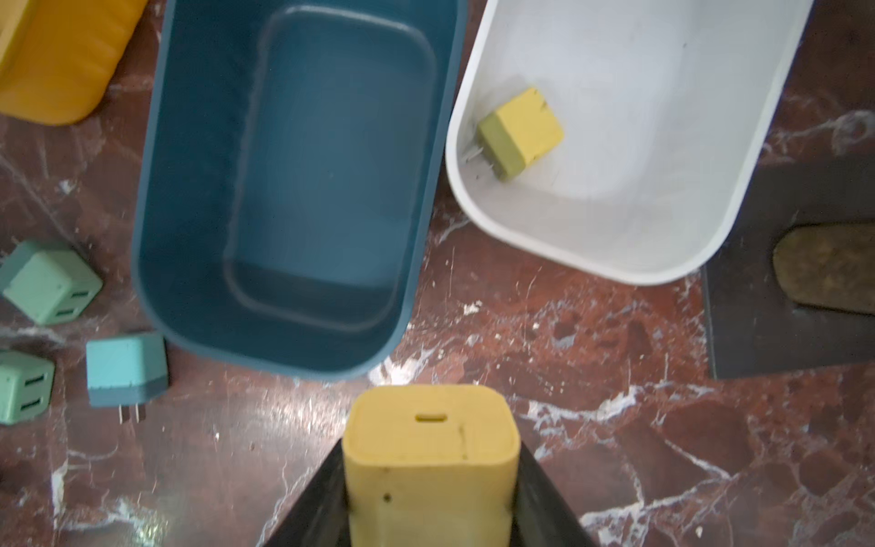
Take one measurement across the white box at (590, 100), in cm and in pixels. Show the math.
Real size ≈ 16.3 cm
Edge pixels: (469, 61), (758, 155)
Size in pixels = √((758 - 469)² + (155 - 61)²) = 304 px
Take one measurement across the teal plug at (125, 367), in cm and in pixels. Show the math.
Real size ≈ 4.7 cm
Edge pixels: (122, 336), (130, 405)
Size in pixels = √((130 - 122)² + (405 - 336)²) = 69 px
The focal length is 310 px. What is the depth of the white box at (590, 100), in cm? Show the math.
Depth = focal length × real size / size in pixels = 310 × 16.3 / 304 = 16.6 cm
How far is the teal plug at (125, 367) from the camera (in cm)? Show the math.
Depth = focal length × real size / size in pixels = 310 × 4.7 / 69 = 21.1 cm
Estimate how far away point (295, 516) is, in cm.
6.4
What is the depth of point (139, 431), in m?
0.250
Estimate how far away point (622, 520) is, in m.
0.243
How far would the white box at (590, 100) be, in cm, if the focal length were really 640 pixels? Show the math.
Depth = focal length × real size / size in pixels = 640 × 16.3 / 304 = 34.3 cm
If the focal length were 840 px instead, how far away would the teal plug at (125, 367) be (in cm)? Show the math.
Depth = focal length × real size / size in pixels = 840 × 4.7 / 69 = 57.2 cm
